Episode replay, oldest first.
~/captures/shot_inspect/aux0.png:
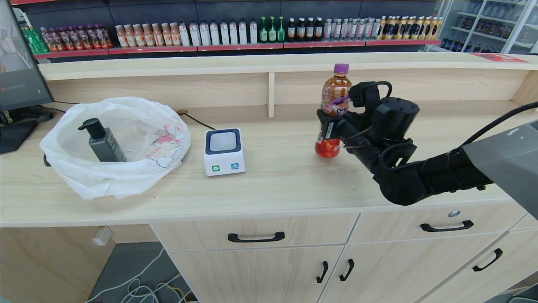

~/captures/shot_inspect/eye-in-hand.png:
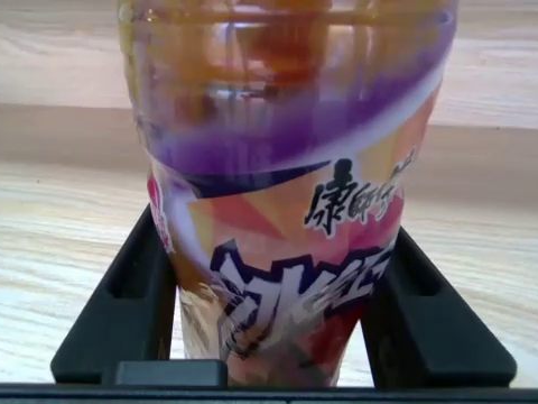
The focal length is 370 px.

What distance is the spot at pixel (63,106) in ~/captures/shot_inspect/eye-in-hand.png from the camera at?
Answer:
0.436 meters
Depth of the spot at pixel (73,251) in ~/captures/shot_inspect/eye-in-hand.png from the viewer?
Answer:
0.245 meters
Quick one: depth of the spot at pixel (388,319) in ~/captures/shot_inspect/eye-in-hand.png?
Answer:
0.084 meters
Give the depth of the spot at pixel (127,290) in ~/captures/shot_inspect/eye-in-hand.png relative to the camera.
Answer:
0.082 meters
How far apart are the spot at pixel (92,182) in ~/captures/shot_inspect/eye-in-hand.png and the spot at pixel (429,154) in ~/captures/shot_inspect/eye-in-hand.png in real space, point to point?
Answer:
0.297 meters
